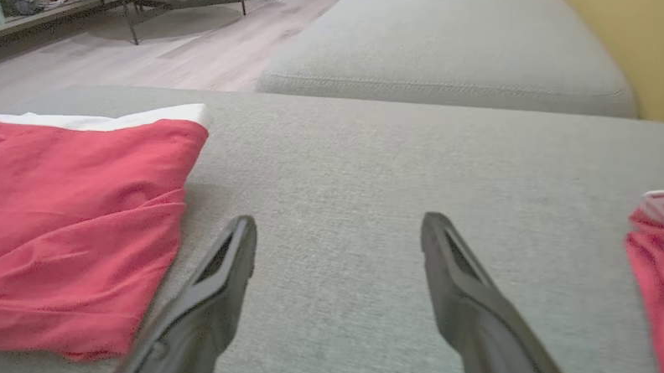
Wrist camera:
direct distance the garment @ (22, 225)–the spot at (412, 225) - 21.8 cm
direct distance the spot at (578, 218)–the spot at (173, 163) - 24.3 cm
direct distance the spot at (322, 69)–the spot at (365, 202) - 40.7 cm
